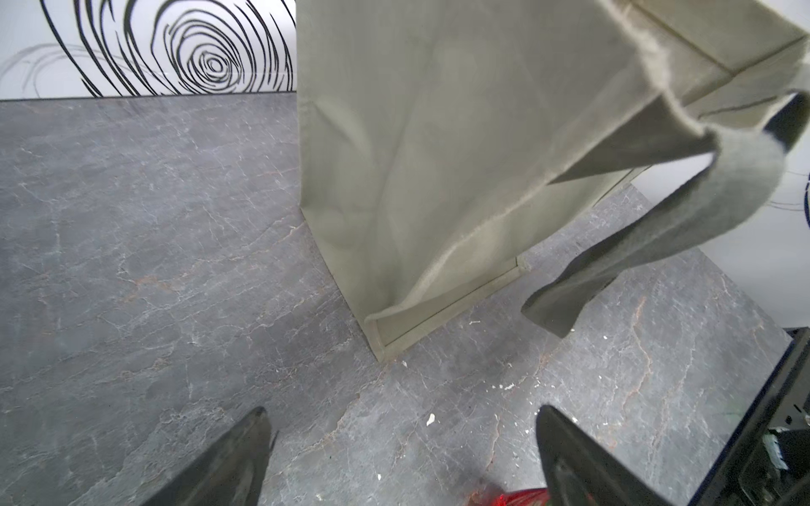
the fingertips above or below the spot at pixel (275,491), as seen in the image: above
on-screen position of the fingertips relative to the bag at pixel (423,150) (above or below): below
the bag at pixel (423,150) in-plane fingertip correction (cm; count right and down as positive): [1.1, -6.7]
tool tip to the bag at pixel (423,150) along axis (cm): 9.1
